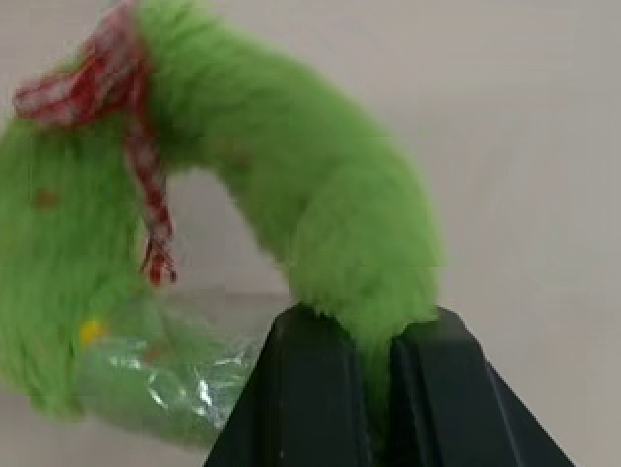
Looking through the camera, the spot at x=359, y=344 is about 82 mm away.
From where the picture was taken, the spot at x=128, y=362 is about 107 mm away.
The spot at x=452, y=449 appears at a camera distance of 69 mm.
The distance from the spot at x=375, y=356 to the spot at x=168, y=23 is 57 mm.
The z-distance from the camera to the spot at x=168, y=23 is 111 mm.
